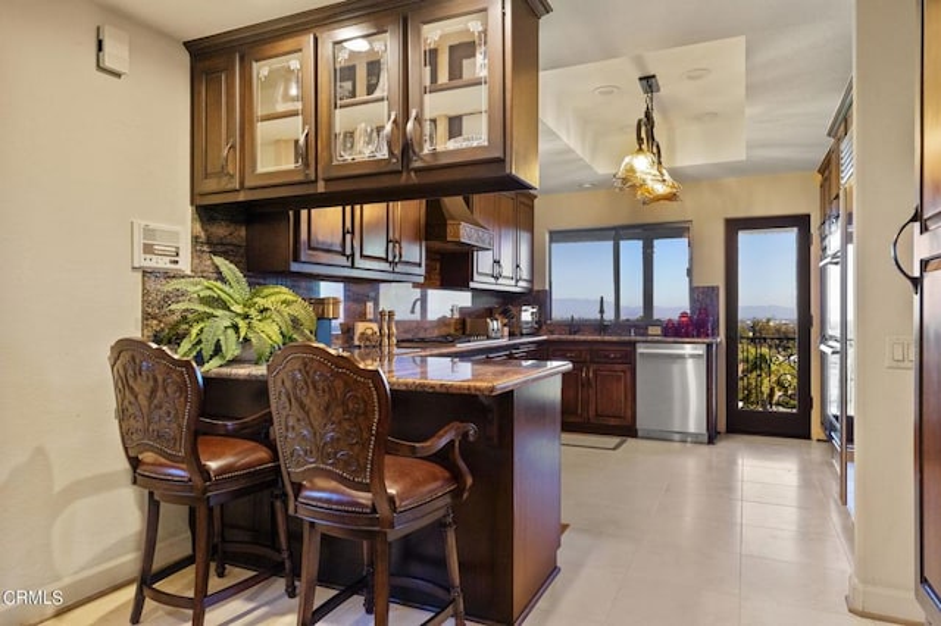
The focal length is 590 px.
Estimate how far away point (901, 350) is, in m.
2.283
